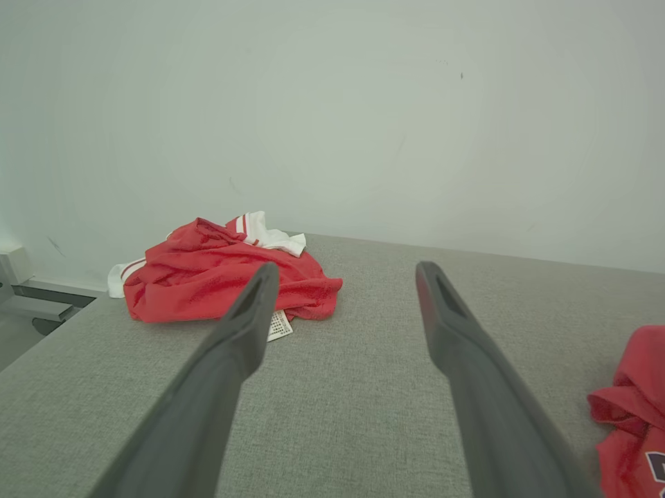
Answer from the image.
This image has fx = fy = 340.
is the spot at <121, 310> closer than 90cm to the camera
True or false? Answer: True
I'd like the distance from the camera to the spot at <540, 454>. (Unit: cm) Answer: 5.4cm
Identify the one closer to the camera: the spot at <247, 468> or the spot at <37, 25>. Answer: The spot at <247, 468>
